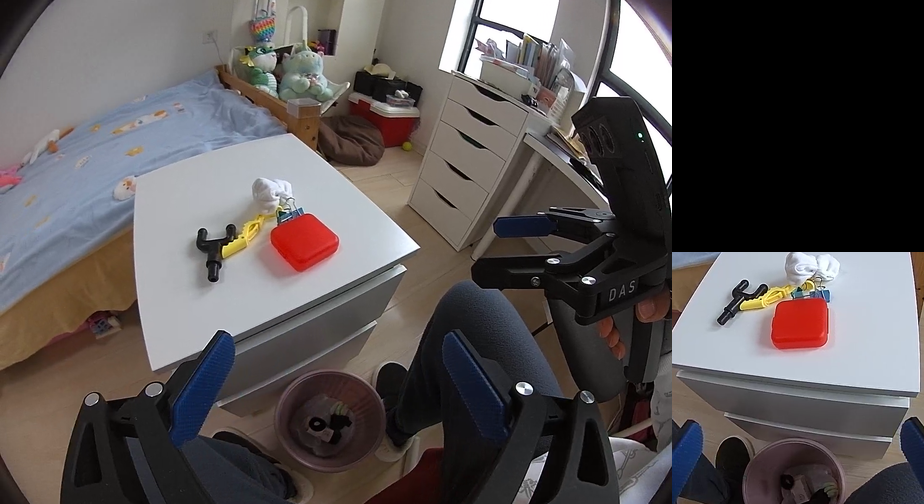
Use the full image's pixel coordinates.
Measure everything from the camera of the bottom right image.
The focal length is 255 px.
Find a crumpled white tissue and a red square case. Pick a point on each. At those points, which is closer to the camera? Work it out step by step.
Crumpled white tissue: pixel (811, 266), depth ≈ 31.4 cm
Red square case: pixel (800, 324), depth ≈ 28.2 cm
Comparison: 28.2 < 31.4
Closer: red square case
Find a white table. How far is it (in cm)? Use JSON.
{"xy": [861, 366], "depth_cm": 26.0}
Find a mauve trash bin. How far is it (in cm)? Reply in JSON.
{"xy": [793, 491], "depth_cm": 57.5}
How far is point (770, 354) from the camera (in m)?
0.294
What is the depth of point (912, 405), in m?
0.686
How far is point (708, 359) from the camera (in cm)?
31.1
